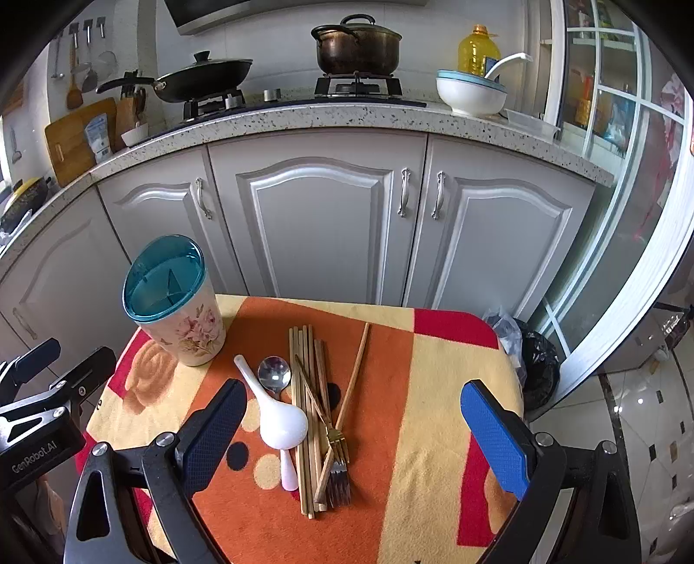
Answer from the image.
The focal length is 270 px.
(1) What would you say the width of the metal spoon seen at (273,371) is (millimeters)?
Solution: 42 mm.
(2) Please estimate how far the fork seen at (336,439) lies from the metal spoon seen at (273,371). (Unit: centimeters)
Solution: 10.7 cm.
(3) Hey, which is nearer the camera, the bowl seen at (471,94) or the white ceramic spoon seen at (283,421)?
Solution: The white ceramic spoon.
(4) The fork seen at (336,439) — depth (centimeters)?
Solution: 25.2 cm.
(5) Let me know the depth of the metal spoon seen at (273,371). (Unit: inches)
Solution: 11.6 in.
